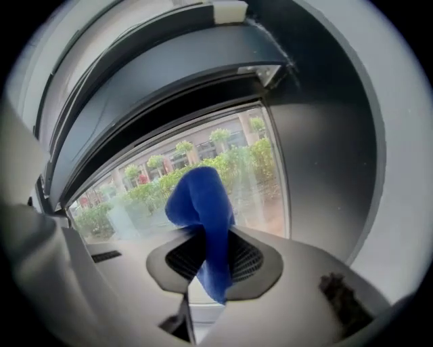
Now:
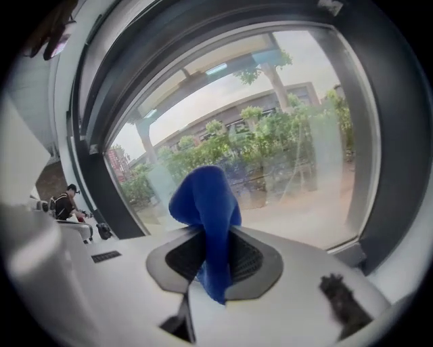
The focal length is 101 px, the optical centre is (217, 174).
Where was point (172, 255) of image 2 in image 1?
on the gripper
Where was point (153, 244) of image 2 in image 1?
on the gripper
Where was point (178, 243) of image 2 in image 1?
on the gripper
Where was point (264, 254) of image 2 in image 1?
on the gripper
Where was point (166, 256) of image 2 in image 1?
on the gripper
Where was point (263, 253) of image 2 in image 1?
on the gripper
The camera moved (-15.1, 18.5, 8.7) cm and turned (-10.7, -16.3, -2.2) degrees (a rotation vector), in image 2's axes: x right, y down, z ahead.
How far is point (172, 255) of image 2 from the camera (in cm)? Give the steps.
In image 1: it moves with the camera, so can't triangulate
Estimated depth ≈ 5.5 cm
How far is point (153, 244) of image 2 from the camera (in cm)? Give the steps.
In image 1: it moves with the camera, so can't triangulate
Estimated depth ≈ 5.9 cm
